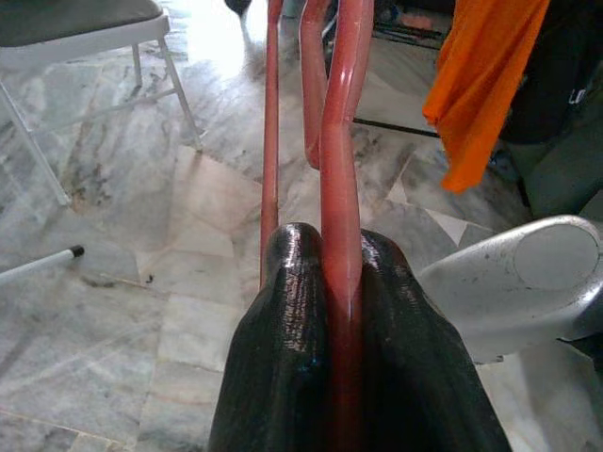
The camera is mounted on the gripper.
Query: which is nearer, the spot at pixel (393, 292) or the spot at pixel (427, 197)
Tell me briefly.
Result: The spot at pixel (393, 292).
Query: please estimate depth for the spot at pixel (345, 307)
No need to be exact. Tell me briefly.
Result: Somewhere near 7 cm.
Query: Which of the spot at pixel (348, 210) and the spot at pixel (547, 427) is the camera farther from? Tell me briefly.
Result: The spot at pixel (547, 427) sits farther back.
